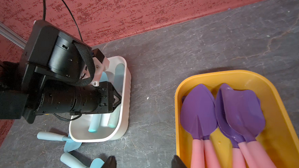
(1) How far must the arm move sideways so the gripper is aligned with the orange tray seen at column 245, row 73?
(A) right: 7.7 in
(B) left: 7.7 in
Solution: A
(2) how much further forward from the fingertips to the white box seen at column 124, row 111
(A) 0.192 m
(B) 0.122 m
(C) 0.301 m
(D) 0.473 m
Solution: A
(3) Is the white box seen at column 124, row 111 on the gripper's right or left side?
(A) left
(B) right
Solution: A
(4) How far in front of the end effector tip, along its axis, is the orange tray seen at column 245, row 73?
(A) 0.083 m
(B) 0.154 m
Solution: B
